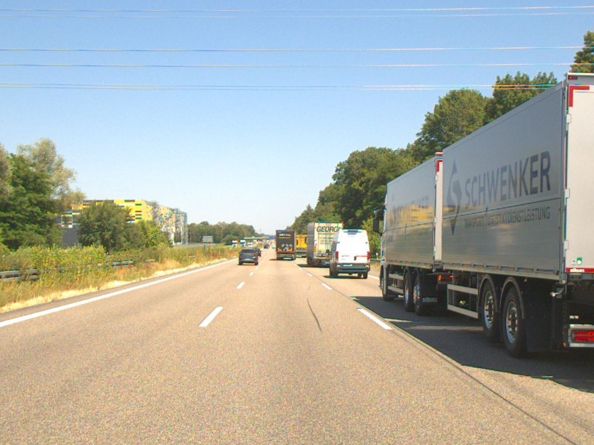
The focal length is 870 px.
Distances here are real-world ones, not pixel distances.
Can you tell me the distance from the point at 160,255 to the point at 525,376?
161 ft

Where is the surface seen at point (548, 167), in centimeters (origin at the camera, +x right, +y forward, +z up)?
(329, 1141, 69)

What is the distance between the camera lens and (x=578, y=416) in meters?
8.22

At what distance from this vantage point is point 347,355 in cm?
1273

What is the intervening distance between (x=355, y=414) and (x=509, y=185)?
6217mm

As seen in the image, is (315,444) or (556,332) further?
(556,332)

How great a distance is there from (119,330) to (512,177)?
7.80m

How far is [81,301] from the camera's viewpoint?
2450 centimetres

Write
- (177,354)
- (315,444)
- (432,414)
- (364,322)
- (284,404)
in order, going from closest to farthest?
(315,444) → (432,414) → (284,404) → (177,354) → (364,322)

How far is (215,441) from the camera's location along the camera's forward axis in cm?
694

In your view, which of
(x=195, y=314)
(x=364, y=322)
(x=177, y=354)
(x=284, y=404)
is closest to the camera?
(x=284, y=404)

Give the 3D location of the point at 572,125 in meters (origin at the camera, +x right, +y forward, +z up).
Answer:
(3.25, 10.31, 1.09)

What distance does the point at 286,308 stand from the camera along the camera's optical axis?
74.7 ft

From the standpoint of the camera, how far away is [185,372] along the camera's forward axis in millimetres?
10862

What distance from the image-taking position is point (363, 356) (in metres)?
12.6

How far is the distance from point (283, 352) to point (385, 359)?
1602mm

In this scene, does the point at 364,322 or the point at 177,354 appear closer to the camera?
the point at 177,354

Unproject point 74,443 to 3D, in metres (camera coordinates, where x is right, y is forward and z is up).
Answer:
(-1.76, 6.83, -1.67)

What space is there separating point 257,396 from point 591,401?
351 centimetres

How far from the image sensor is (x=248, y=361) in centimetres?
1190

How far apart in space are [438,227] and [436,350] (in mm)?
5515

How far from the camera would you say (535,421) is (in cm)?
792

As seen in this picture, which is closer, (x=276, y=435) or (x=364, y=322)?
(x=276, y=435)
